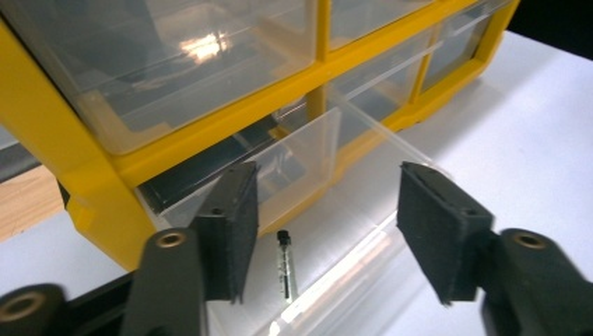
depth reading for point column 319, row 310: 200 mm
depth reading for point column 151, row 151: 131 mm
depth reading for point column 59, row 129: 98 mm
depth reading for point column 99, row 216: 123 mm
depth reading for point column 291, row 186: 203 mm
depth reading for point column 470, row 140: 294 mm
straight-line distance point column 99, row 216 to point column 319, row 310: 144 mm
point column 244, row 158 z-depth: 248 mm
